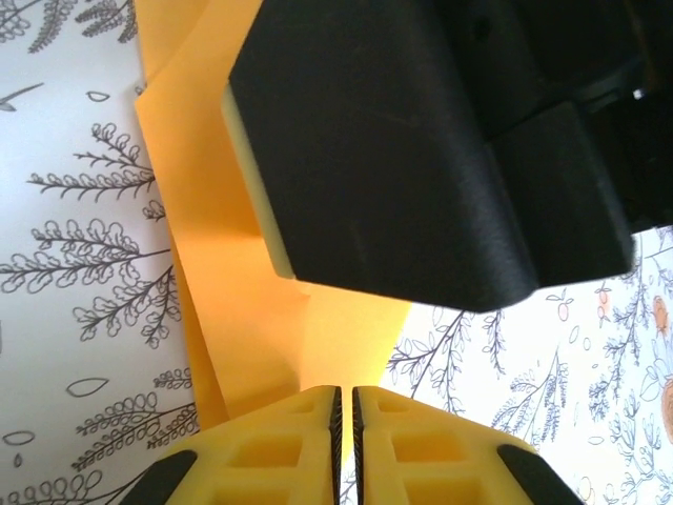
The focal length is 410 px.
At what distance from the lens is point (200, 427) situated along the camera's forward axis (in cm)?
9.4

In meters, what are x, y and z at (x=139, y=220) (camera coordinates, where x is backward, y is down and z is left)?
(-0.094, -0.008, 0.046)

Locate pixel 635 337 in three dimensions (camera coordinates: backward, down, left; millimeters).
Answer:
(-218, 45, -159)

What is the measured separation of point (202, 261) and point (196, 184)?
0.063 ft

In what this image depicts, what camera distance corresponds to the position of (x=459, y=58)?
52mm

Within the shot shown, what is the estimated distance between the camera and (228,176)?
0.343 ft

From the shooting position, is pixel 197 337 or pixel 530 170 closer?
pixel 530 170

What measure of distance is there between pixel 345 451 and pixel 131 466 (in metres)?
0.05

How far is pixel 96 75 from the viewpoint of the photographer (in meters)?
0.09

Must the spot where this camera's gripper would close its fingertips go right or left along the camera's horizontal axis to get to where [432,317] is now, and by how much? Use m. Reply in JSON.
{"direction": "right", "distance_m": 0.030}

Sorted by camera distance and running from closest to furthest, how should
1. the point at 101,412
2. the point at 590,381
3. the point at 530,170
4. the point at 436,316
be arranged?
the point at 530,170 < the point at 101,412 < the point at 436,316 < the point at 590,381

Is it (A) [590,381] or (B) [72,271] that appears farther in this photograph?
(A) [590,381]

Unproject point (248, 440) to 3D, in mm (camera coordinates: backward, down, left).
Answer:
(-68, 31, 15)

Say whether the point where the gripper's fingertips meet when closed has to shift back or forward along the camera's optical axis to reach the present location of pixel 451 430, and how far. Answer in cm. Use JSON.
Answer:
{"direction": "back", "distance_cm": 2.5}

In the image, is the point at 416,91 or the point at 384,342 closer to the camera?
the point at 416,91

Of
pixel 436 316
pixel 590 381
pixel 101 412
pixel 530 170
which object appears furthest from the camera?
pixel 590 381

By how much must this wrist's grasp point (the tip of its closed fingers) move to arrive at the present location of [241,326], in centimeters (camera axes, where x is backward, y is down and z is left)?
(-0.9, -1.6, 2.7)

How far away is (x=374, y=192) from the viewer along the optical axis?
56 mm

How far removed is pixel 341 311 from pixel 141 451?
0.06 meters

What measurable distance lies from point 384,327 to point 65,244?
0.09 metres

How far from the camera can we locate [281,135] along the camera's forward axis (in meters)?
0.07

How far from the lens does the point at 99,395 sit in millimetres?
84

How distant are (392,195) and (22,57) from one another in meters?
0.09

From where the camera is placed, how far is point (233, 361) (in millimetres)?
100

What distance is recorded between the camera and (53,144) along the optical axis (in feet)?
0.29

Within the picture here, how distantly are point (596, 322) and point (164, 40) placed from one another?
0.21 metres

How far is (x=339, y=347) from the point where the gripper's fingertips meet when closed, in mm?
25
